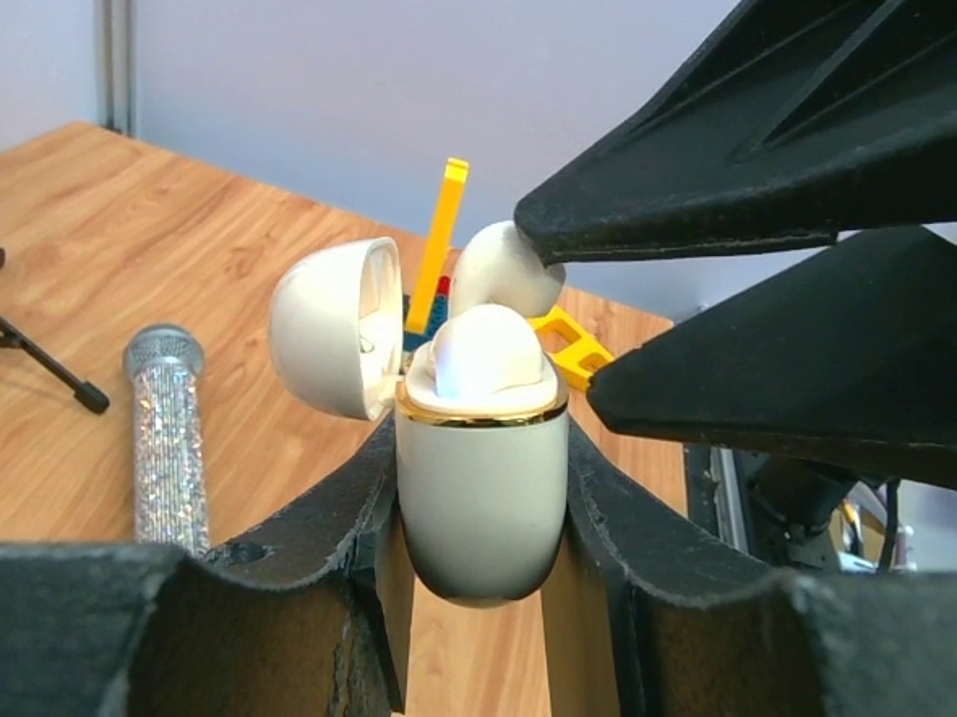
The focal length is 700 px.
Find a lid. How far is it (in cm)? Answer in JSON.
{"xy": [336, 326], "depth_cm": 8.1}
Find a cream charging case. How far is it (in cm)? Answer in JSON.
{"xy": [479, 448], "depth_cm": 8.2}
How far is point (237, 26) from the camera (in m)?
0.758
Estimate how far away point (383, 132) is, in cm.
79.1
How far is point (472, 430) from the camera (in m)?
0.081
